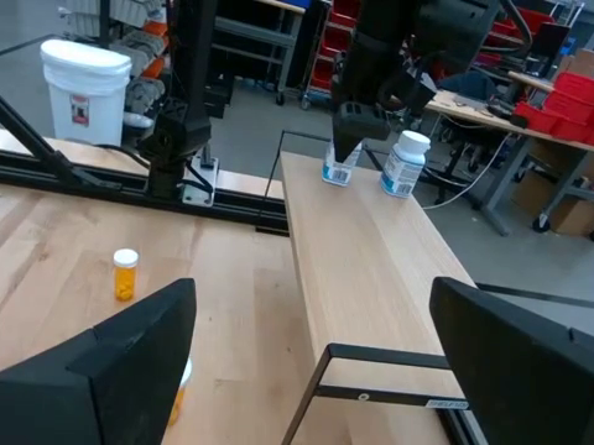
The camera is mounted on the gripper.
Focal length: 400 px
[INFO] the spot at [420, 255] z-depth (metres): 0.451
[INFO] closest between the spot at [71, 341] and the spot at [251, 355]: spot at [71, 341]
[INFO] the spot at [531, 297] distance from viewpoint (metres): 2.413
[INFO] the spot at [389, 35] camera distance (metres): 0.420
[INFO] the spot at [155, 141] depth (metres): 0.592
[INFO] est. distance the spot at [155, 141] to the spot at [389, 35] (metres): 0.362
